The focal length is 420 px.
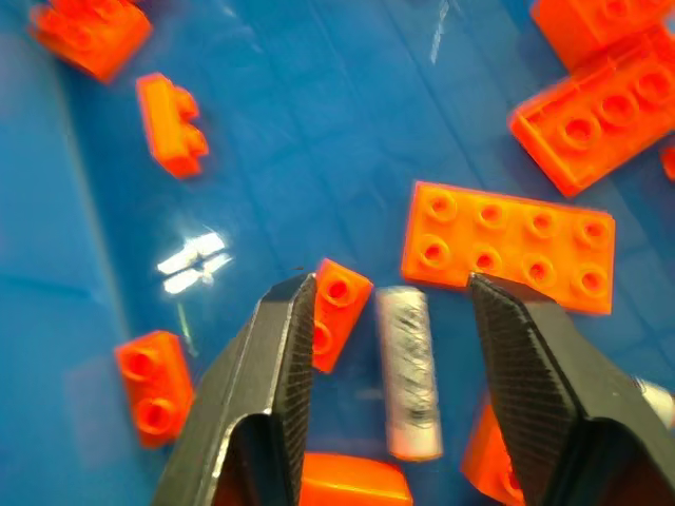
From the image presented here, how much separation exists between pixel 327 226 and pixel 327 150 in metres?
0.029

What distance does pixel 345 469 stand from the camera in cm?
11.6

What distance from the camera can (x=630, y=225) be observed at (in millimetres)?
133

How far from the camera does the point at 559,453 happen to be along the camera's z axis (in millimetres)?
65

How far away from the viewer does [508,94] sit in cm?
15.0

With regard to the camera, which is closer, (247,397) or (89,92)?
(247,397)

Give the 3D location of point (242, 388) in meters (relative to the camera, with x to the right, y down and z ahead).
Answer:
(-0.014, 0.021, 0.065)

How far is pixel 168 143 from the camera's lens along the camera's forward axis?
0.463 ft

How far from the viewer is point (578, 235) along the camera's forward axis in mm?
125

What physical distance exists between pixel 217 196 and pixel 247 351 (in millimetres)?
93

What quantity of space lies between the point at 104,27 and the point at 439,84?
0.425ft

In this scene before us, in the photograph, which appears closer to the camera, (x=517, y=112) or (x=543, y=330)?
(x=543, y=330)

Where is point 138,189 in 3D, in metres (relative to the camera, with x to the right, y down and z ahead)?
(-0.072, -0.023, 0.153)

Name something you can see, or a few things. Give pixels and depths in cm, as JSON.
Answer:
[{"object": "battery", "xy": [409, 371], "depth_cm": 11.9}]

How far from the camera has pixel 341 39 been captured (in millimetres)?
163

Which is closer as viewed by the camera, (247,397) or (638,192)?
(247,397)

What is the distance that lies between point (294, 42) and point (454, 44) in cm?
6.2

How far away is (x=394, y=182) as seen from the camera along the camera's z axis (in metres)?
0.146
